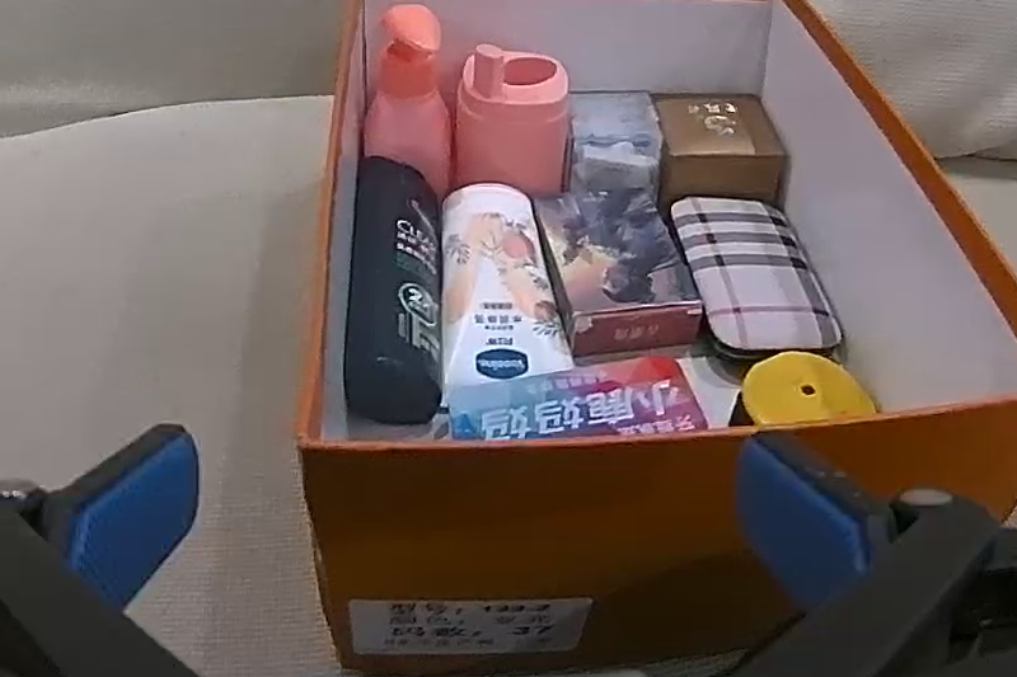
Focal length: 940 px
If this picture were rotated 90 degrees counterclockwise, which of the black bottle at pixel column 392, row 310 or the pink bottle at pixel column 408, row 108 would be further left?
A) the pink bottle
B) the black bottle
A
Going by the picture, should the yellow disc be shifted left or right to make it more off-centre?
A) left
B) right
B
A tight bounding box around the yellow disc must grow to also include the white tube. Which side edge has to be pushed outward, the right or left one?
A) right
B) left
B
If the camera pans left, will the plaid case at pixel column 755, row 271 drift toward the middle of the frame?
A) no
B) yes
A
